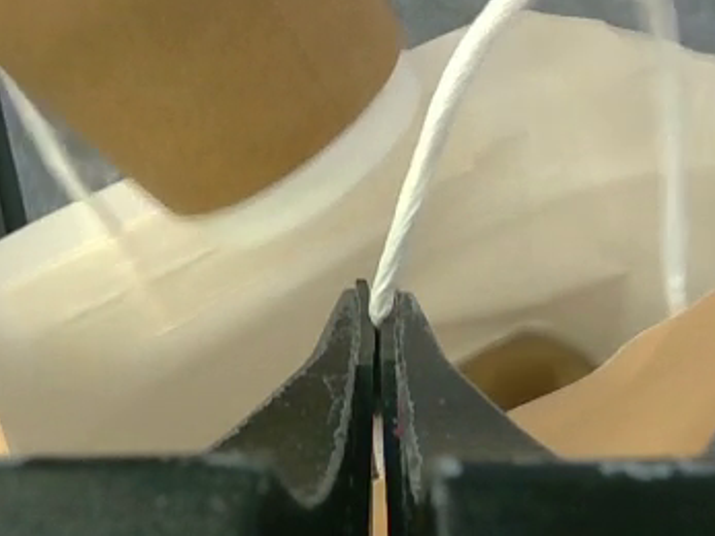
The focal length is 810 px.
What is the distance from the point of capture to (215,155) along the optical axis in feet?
0.51

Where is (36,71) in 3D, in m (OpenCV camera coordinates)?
(-0.056, -0.034, 0.139)

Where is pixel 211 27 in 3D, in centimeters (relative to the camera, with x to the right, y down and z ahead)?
(-2.5, -4.1, 13.7)

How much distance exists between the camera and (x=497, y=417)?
0.09 m

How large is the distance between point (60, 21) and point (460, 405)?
9.0 cm

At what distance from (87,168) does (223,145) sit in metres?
0.46

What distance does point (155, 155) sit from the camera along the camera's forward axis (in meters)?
0.15

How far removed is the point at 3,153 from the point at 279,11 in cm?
51.3

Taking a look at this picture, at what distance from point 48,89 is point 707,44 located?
0.52m

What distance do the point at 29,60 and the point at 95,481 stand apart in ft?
0.40

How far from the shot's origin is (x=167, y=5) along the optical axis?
0.13 meters

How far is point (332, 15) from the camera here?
15.0 centimetres

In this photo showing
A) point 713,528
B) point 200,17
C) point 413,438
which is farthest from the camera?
point 200,17

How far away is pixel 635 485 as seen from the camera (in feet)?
0.11

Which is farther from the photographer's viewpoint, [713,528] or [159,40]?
[159,40]

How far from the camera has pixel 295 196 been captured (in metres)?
0.17

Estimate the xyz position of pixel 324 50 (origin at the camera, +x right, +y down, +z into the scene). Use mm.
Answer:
(-6, -41, 151)

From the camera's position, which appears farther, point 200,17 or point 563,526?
point 200,17

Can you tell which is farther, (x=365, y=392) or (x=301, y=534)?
(x=365, y=392)

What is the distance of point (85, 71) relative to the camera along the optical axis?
0.14 m

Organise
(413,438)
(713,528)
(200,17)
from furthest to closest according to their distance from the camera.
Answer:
(200,17), (413,438), (713,528)

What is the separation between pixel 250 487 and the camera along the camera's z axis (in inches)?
1.41

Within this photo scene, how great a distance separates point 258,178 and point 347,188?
0.063ft
